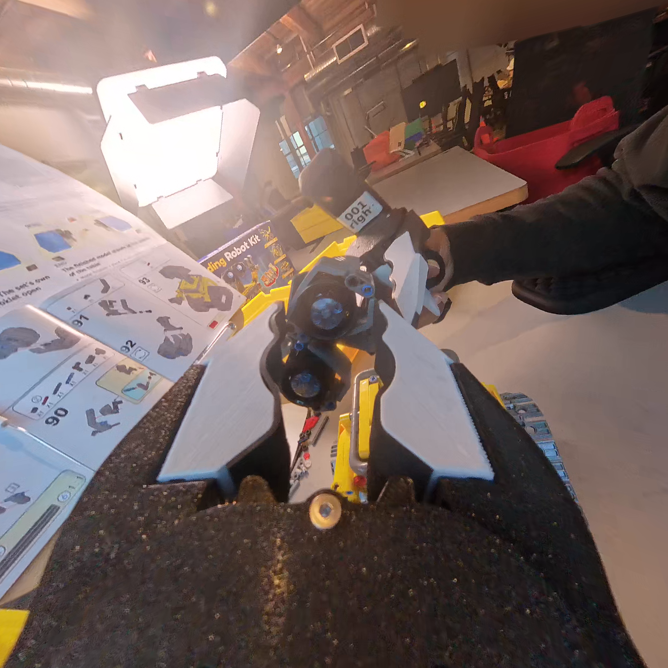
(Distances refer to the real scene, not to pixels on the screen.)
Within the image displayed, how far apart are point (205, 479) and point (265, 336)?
0.06 m

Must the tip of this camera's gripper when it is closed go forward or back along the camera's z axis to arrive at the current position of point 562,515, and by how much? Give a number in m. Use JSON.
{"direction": "back", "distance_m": 0.097}

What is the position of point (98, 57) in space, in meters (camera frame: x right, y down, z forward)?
(-2.500, -2.936, 2.981)

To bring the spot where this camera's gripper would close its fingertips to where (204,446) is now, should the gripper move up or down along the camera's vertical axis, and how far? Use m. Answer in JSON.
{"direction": "down", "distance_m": 0.042}

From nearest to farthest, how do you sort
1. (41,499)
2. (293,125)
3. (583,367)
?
(41,499) → (583,367) → (293,125)

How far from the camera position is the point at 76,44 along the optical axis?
286.6 cm

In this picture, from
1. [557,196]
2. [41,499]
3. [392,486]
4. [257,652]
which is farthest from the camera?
[557,196]

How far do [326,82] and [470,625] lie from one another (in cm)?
632.0

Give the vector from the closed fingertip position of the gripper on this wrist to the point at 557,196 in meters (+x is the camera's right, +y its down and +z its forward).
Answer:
(0.260, -0.146, 0.173)

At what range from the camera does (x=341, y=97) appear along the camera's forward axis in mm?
4657

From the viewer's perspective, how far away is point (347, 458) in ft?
0.64

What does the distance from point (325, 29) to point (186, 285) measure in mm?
6438

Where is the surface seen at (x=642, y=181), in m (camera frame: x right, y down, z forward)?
(0.304, -0.150, 0.276)

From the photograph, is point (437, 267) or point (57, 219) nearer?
point (437, 267)

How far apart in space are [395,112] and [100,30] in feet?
12.32

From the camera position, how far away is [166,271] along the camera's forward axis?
0.35 m

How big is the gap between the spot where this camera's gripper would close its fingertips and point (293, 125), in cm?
578.5

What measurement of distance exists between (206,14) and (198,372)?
4.56 meters

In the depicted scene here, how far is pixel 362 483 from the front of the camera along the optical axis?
0.18 metres

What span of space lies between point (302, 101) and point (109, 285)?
5927 millimetres

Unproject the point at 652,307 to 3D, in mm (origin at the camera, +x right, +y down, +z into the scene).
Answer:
(349, -29, 308)

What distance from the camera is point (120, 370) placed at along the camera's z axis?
238mm

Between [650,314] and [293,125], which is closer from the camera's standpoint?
[650,314]

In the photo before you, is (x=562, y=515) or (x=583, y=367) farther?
(x=583, y=367)

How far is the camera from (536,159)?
0.86m

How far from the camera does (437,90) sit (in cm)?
407.9

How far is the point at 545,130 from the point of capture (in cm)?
107.7
